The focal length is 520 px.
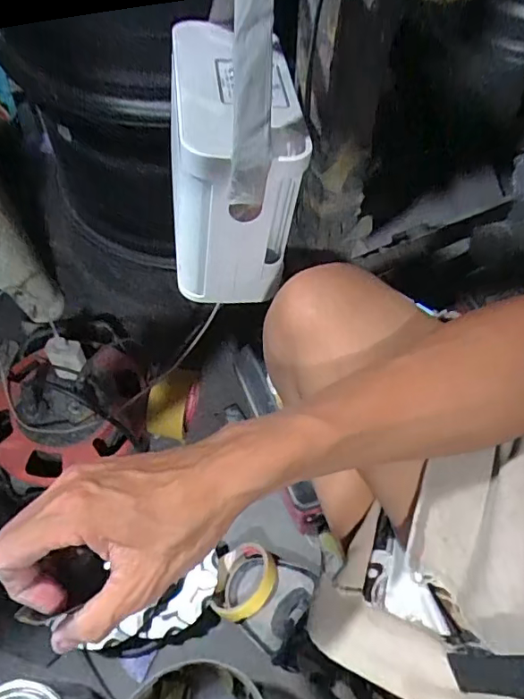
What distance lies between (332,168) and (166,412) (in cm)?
37.7

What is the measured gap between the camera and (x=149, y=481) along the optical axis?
28.6 cm

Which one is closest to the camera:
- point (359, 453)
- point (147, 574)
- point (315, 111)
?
point (147, 574)

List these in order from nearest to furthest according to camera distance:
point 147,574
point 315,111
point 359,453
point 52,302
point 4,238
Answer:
point 147,574 → point 359,453 → point 315,111 → point 4,238 → point 52,302

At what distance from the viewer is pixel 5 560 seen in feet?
0.88

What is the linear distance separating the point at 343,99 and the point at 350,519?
0.36 meters

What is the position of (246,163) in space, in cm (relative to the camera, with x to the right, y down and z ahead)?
(-1.1, -13.1, 36.4)

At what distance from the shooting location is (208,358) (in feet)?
2.58

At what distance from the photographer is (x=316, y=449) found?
11.87 inches

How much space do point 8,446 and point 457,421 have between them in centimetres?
52.5

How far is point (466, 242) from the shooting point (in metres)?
0.67

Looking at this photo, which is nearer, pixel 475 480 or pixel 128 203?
pixel 475 480

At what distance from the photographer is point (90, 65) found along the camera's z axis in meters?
0.59

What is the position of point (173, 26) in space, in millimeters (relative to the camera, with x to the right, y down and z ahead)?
(-79, -288, 461)

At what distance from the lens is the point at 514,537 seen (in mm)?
339

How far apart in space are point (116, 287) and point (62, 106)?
0.27m

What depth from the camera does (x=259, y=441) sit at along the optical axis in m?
0.30

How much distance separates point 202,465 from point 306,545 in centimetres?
41.7

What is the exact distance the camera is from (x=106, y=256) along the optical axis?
854 millimetres

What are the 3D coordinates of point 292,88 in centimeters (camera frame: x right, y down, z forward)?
(2.5, -21.3, 42.4)

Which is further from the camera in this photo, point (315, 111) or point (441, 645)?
point (315, 111)

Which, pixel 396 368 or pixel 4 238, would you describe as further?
pixel 4 238

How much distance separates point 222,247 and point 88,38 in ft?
1.05
